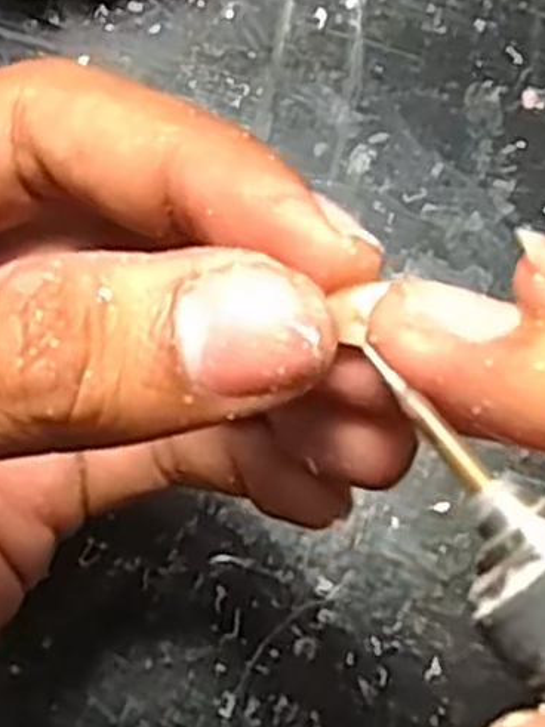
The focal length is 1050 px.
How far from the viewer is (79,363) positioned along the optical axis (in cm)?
10.6

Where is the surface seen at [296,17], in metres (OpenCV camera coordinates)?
(0.006, -0.087, 0.256)

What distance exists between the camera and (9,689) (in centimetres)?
22.1

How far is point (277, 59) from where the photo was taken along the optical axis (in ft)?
0.833

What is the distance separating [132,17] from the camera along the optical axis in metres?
0.255

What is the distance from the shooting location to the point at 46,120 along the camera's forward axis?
126 mm

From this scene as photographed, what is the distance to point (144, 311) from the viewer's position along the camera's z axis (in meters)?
0.108

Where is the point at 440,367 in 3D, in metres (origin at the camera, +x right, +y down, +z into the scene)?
(0.016, 0.000, 0.105)

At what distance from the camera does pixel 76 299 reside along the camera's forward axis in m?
0.107

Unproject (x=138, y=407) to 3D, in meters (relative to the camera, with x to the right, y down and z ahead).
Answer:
(-0.014, 0.004, 0.109)

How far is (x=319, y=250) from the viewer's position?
11.0 centimetres

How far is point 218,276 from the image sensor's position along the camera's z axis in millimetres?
110
